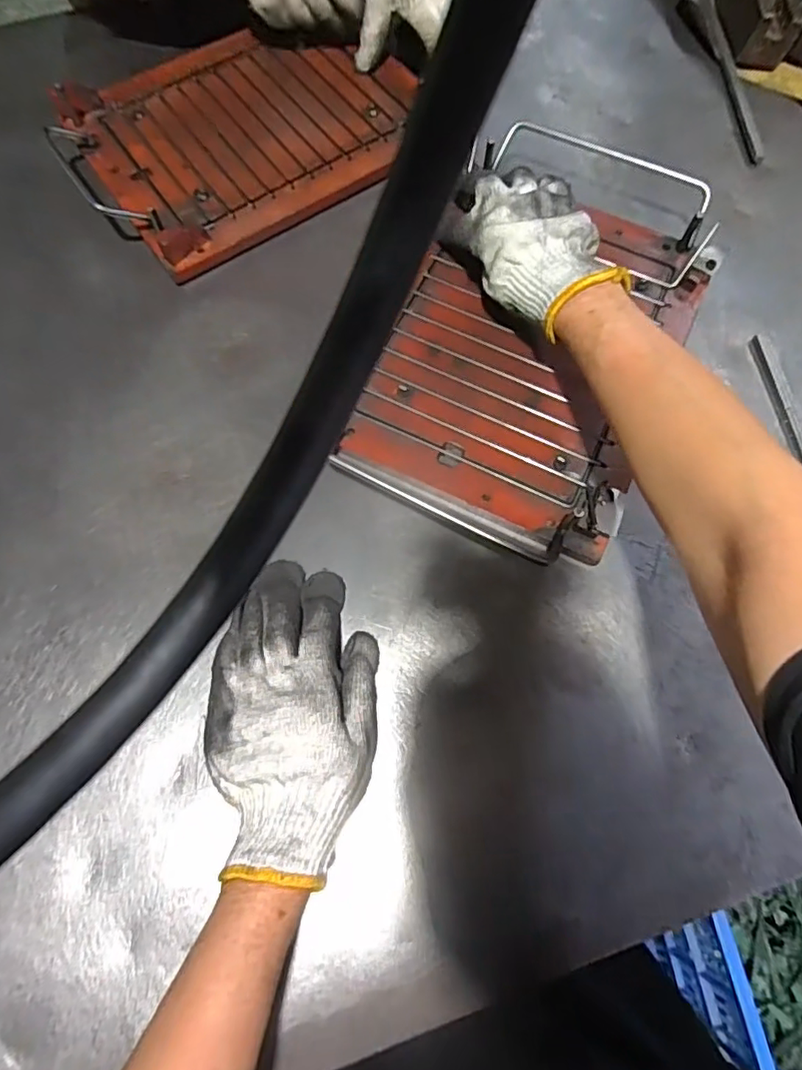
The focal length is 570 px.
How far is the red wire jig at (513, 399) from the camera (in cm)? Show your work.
Edges: (638, 157), (460, 530)
Physical span: about 32.3 cm
Span in pixels = sqrt((638 - 460)^2 + (530 - 157)^2) = 413 px
Depth = focal length * physical span / span in pixels = 570 * 32.3 / 413 = 44.6 cm
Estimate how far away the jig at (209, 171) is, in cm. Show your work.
Edges: (94, 207), (395, 59)
Physical span: about 30.9 cm
Span in pixels = sqrt((395 - 94)^2 + (207 - 59)^2) = 335 px
Depth = focal length * physical span / span in pixels = 570 * 30.9 / 335 = 52.6 cm
